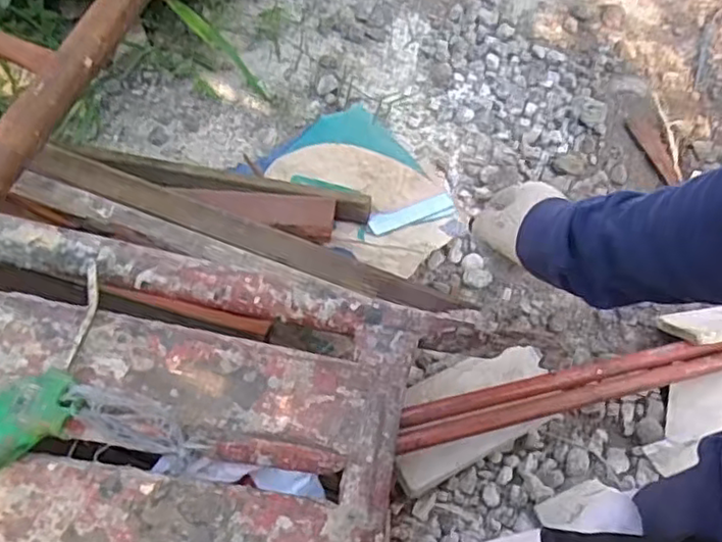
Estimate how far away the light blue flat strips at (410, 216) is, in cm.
86.1
